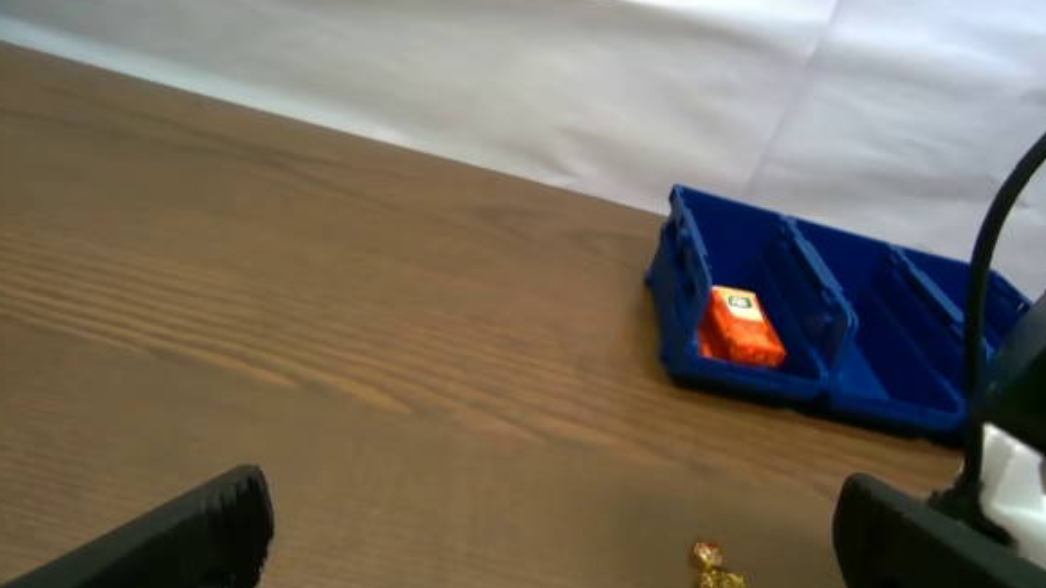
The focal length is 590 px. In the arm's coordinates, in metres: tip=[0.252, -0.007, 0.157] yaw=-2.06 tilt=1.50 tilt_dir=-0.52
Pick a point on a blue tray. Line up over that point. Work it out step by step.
Blue tray: pixel (812, 264)
Going straight down, the gripper lands: below the image
Gap right in the image: about 0.200 m
Gap up in the image: about 0.312 m
Image right, in the arm's axes = (cos(yaw), sin(yaw)) = (cos(-2.06), sin(-2.06)) = (-0.470, -0.883)
Image up, in the arm's axes = (-sin(yaw), cos(yaw)) = (0.883, -0.470)
Move = gap right * image right + gap up * image up = 0.200 * (-0.470, -0.883) + 0.312 * (0.883, -0.470) = (0.181, -0.323) m
New position = tip + move = (0.252, -0.007) + (0.181, -0.323) = (0.433, -0.330) m
Length of the move = sqrt(0.181^2 + (-0.323)^2) = 0.370 m
Lined up to begin with (within 0.02 m)? 0.370 >= 0.02, so no
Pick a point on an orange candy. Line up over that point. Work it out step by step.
Orange candy: pixel (736, 334)
Going straight down, the gripper lands: below the image
Gap right in the image: about 0.147 m
Gap up in the image: about 0.257 m
Image right, in the arm's axes = (cos(yaw), sin(yaw)) = (cos(-2.06), sin(-2.06)) = (-0.470, -0.883)
Image up, in the arm's axes = (-sin(yaw), cos(yaw)) = (0.883, -0.470)
Move = gap right * image right + gap up * image up = 0.147 * (-0.470, -0.883) + 0.257 * (0.883, -0.470) = (0.158, -0.251) m
New position = tip + move = (0.252, -0.007) + (0.158, -0.251) = (0.410, -0.258) m
Length of the move = sqrt(0.158^2 + (-0.251)^2) = 0.297 m
Lined up to begin with (within 0.02 m)? 0.297 >= 0.02, so no
